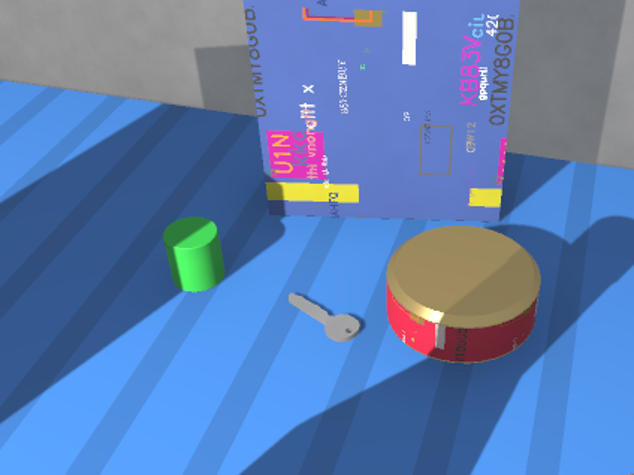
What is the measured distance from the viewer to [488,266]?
452mm

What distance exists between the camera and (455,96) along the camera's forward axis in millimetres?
488

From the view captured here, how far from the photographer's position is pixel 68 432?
1.404 feet

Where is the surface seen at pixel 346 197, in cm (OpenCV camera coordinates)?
(1.9, -2.5, 54.3)

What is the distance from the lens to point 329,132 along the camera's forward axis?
1.687 feet

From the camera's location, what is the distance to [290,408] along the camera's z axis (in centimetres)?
42.8

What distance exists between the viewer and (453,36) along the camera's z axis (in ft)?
1.53

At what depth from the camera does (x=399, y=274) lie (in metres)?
0.45

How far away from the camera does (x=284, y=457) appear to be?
0.40 metres

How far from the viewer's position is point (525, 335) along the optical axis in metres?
0.44
